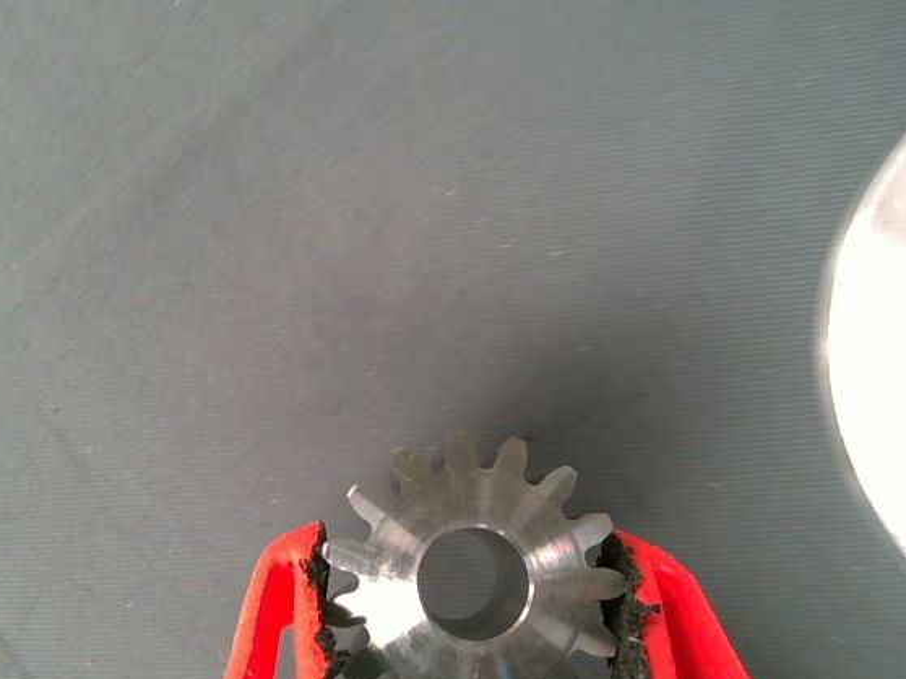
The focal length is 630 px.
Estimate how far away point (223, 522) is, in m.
0.141
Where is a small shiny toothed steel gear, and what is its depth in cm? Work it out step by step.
Position in the image: (478, 661)
Opposite edges: (340, 618), (597, 568)
Size in the image = sqrt((597 - 340)^2 + (618 - 568)^2) = 262 px
Actual size: about 3.4 cm
Distance from the camera = focal length * actual size / size in the image = 630 * 3.4 / 262 = 8.2 cm
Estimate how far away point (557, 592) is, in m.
0.081
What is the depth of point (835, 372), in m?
0.122
